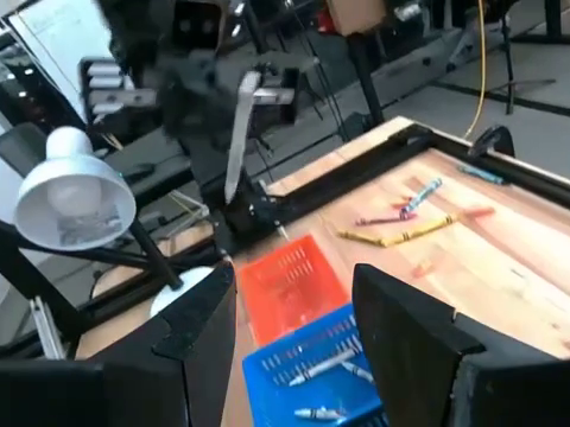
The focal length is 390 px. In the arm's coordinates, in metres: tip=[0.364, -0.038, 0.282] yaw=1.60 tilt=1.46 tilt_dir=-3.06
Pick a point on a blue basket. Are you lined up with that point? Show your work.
Blue basket: pixel (336, 390)
Going straight down, the gripper lands: below the picture
Gap right in the picture ~ -0.058 m
Gap up in the picture ~ 0.180 m
Picture right, in the arm's axes = (cos(yaw), sin(yaw)) = (cos(1.60), sin(1.60)) = (-0.029, 1.000)
Picture up, in the arm's axes = (-sin(yaw), cos(yaw)) = (-1.000, -0.029)
Move = gap right * picture right + gap up * picture up = -0.058 * (-0.029, 1.000) + 0.180 * (-1.000, -0.029) = (-0.178, -0.063) m
Goal = tip + move = (0.364, -0.038) + (-0.178, -0.063) = (0.186, -0.101) m
Length of the move = sqrt((-0.178)**2 + (-0.063)**2) = 0.189 m
Lined up (within 0.02 m)? 0.189 >= 0.02, so no
